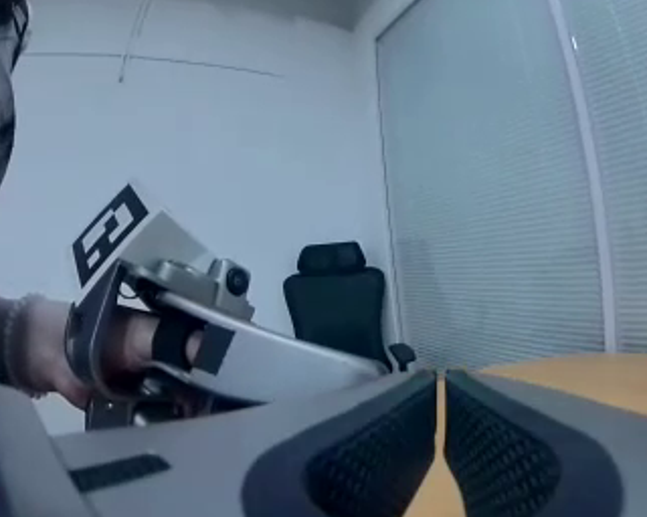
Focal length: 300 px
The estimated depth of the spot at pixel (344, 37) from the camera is 1.797m.
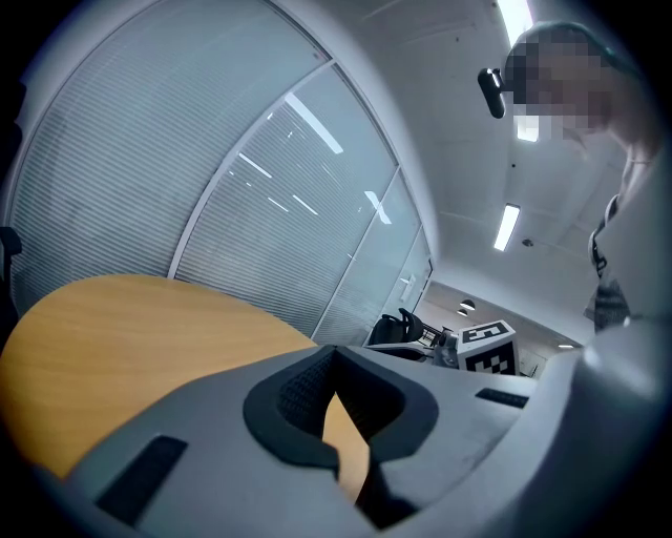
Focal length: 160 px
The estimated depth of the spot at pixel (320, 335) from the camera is 1.406m.
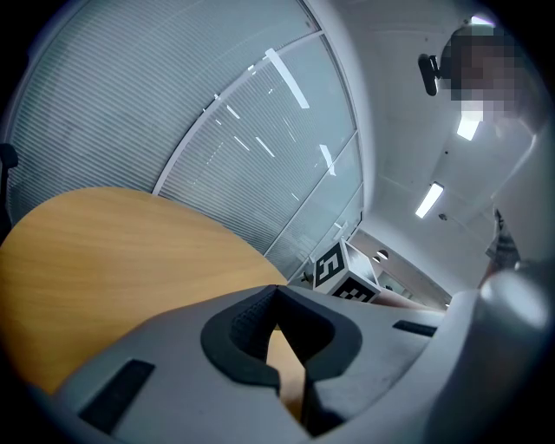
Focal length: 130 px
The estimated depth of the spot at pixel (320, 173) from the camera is 1.239m.
